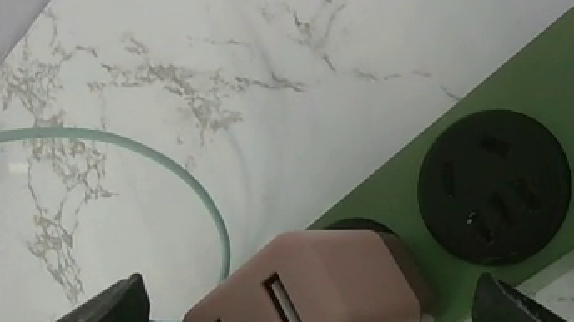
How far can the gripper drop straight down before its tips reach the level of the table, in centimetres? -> 5.6
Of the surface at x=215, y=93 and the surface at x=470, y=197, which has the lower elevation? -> surface at x=215, y=93
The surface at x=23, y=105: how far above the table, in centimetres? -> 0.0
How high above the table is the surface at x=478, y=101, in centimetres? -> 2.9
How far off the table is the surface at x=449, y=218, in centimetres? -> 3.6
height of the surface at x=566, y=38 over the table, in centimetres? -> 3.0
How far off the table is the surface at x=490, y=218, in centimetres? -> 3.6
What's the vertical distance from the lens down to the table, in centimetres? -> 18.0
